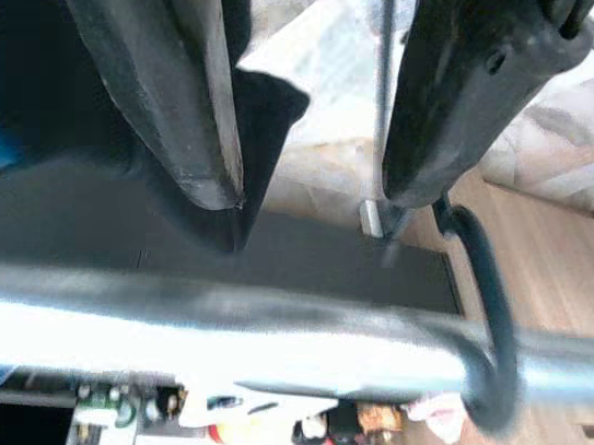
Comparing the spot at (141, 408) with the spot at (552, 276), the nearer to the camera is the spot at (141, 408).
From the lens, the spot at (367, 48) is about eight hundred ninety-six millimetres away.
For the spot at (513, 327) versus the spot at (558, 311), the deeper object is the spot at (558, 311).
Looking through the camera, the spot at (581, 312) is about one thousand eighty-two millimetres away.
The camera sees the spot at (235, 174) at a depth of ninety-one millimetres.
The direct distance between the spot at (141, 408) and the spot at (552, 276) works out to one thousand forty-eight millimetres.
